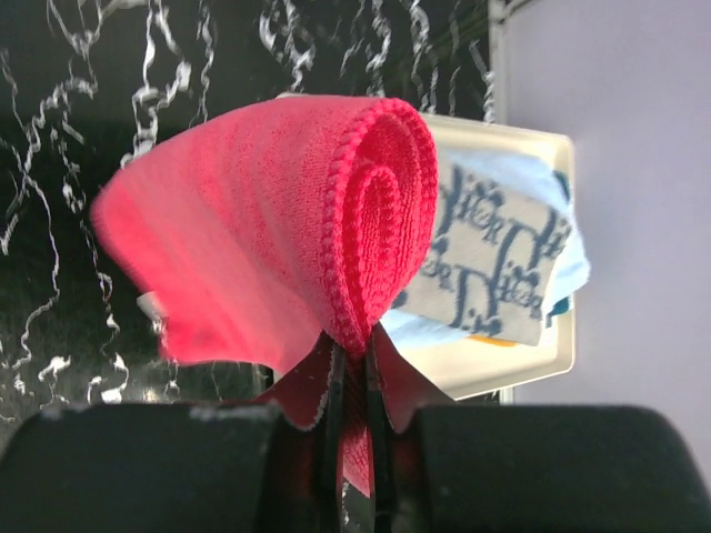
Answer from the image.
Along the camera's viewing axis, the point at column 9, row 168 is 309 millimetres out.
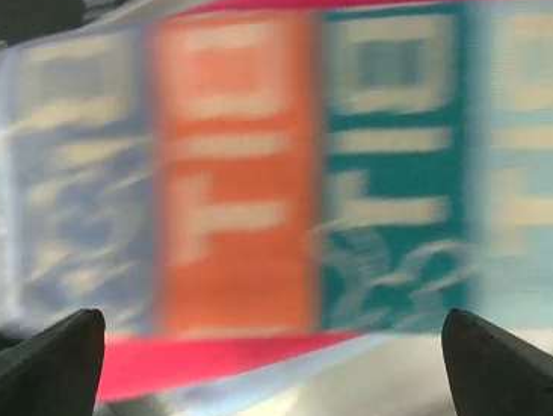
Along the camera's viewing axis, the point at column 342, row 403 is 341 millimetres out.
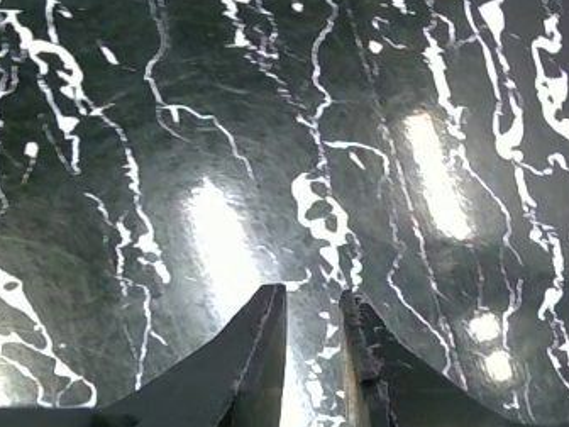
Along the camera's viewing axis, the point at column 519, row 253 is 396 millimetres out.
